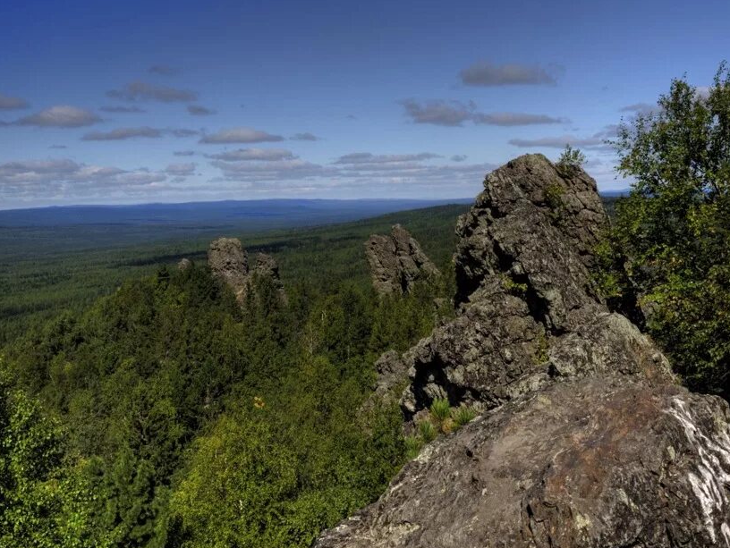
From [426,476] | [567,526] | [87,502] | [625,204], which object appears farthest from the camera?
[625,204]

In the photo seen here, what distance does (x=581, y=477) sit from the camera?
9.33m

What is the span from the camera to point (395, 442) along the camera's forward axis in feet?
95.9

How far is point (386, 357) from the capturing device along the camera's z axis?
232ft

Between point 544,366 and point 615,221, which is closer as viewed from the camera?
point 544,366

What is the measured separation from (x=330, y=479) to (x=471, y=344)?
694 inches

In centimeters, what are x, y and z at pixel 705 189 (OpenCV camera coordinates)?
(1912, -477, 2674)

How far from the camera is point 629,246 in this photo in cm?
2779

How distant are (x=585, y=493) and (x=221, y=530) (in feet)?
91.8

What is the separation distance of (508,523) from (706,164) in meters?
26.6

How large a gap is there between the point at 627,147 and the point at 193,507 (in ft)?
125

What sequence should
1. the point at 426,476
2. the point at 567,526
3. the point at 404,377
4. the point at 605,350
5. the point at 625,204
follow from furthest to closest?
the point at 404,377, the point at 625,204, the point at 605,350, the point at 426,476, the point at 567,526

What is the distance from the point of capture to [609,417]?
10.7 meters

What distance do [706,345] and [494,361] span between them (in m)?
8.91

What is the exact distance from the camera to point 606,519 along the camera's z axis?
28.9 feet

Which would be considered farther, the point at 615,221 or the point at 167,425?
the point at 167,425

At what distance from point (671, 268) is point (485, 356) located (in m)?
10.4

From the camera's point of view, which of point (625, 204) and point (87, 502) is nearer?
point (87, 502)

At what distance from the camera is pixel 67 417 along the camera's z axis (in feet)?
250

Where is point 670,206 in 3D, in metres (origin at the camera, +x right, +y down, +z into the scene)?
(16.84, -3.75, 26.27)

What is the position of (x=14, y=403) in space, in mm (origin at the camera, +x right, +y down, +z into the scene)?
(-19230, 7117, 26816)

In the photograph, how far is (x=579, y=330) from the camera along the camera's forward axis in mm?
17228

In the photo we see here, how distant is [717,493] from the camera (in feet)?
30.6
